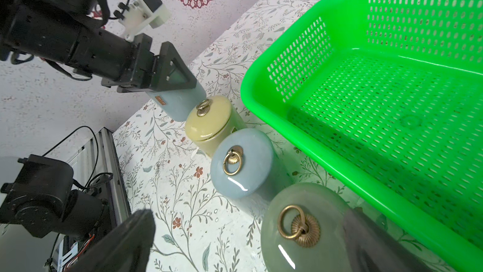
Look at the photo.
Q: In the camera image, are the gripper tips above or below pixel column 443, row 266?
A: The gripper tips appear above pixel column 443, row 266 in the camera image.
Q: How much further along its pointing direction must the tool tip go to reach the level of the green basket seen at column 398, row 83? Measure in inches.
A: Still 8.8 in.
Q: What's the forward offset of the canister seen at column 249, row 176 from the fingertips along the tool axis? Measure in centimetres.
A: About 9.8 cm, forward only.
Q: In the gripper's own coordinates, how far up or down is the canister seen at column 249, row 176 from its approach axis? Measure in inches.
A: Shift 2.7 in down.
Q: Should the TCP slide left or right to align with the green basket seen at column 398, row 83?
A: Going by the photo, right.
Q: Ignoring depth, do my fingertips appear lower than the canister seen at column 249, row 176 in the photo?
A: Yes.
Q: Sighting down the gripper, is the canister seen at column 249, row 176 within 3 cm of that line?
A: no
